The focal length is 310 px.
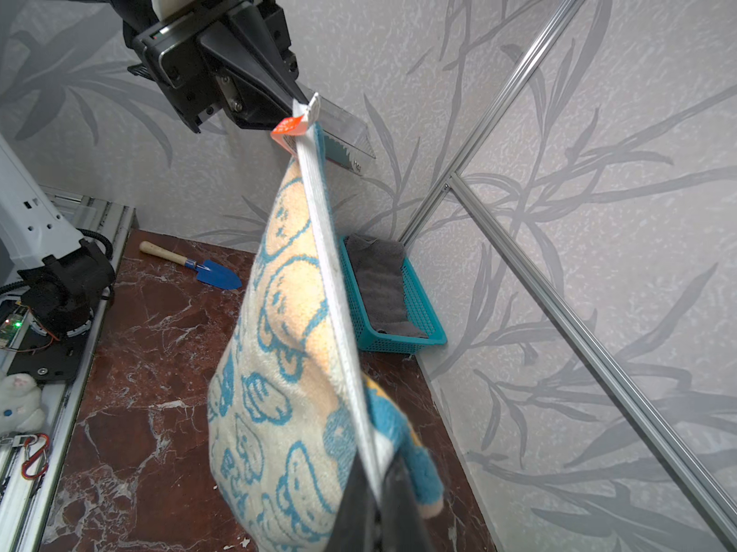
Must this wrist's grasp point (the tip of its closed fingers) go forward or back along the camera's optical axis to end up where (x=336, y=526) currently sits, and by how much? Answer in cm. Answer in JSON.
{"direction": "back", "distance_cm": 3.0}

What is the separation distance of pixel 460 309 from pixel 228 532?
65.5 cm

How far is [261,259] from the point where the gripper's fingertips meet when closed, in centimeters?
8.5

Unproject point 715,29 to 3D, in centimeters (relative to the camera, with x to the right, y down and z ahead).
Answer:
(56.6, -37.7, 50.2)

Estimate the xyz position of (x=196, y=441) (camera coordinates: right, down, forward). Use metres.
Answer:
(-0.272, 0.246, 0.497)

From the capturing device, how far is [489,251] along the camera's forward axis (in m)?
0.796

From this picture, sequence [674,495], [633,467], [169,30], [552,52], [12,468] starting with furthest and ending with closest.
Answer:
[552,52], [633,467], [674,495], [12,468], [169,30]

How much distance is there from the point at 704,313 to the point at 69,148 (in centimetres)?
116.1

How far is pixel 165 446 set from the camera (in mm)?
473

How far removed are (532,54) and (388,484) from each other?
950 mm

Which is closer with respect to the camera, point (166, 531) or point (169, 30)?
point (169, 30)

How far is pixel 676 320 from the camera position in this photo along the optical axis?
491 mm

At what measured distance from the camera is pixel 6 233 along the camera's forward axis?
0.392 metres

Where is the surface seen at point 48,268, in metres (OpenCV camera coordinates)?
(-0.414, -0.009, 0.410)

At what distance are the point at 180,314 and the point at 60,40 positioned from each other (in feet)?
1.552

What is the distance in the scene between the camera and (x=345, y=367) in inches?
3.43

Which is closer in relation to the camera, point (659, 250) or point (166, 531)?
point (166, 531)

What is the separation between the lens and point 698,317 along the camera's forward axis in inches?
18.60

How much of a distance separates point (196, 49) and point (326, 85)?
0.549 metres

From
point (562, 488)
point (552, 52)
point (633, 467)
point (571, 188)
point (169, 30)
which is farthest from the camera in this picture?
point (552, 52)

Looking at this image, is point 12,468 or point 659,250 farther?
point 659,250

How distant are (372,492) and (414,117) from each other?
0.841 metres

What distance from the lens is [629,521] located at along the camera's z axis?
1.649 feet

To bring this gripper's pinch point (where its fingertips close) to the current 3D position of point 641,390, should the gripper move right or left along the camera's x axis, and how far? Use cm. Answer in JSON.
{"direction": "right", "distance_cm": 46.0}

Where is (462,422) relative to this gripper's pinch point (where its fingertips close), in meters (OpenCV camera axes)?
(0.239, 0.300, 0.691)

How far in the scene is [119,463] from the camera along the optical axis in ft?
1.428

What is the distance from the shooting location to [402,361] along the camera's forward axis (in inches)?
33.65
